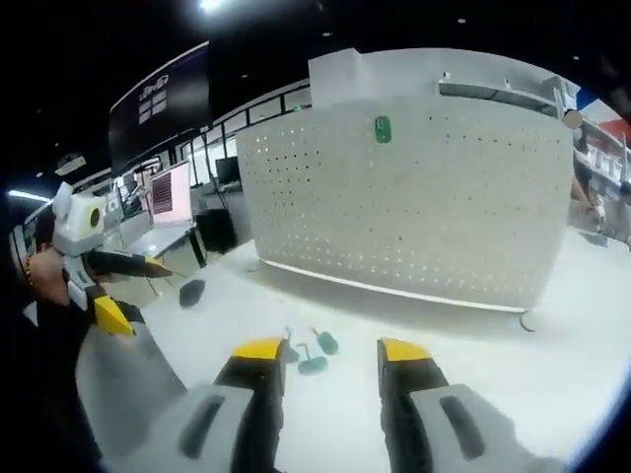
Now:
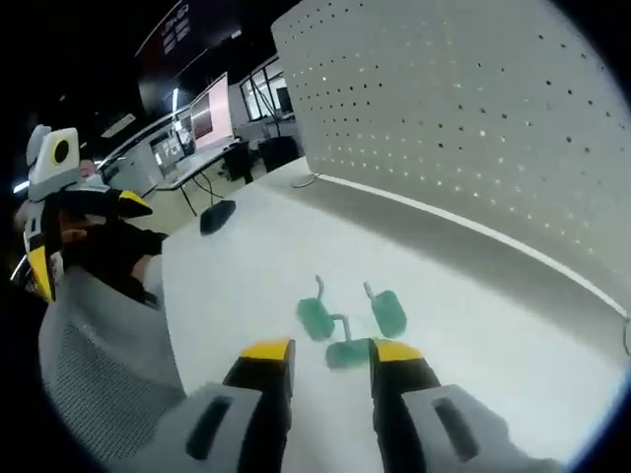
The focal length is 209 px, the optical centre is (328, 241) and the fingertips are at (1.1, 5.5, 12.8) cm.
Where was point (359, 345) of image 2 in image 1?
[316, 361]
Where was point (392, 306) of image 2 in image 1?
[330, 340]
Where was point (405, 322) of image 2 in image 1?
[337, 349]
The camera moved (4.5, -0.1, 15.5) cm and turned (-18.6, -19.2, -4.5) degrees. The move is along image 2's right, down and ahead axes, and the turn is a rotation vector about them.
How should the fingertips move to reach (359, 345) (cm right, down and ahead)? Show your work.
In image 1: (316, 361)
Lens distortion: too large to triangulate
Depth by eye ≈ 15.8 cm
Right of the camera ≈ 2.5 cm
Down from the camera ≈ 8.7 cm
Offset = (right, down, depth) − fingertips = (2.5, 8.7, 15.8) − (1.1, 5.5, 12.8) = (1.4, 3.2, 3.0) cm
If I closed now, would that point be between the fingertips? no
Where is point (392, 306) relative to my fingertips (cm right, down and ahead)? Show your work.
In image 1: (330, 340)
Lens distortion: too large to triangulate
Depth by eye ≈ 17.1 cm
Right of the camera ≈ 5.6 cm
Down from the camera ≈ 5.7 cm
Offset = (right, down, depth) − fingertips = (5.6, 5.7, 17.1) − (1.1, 5.5, 12.8) = (4.5, 0.2, 4.3) cm
If I closed now, would that point be between the fingertips? no
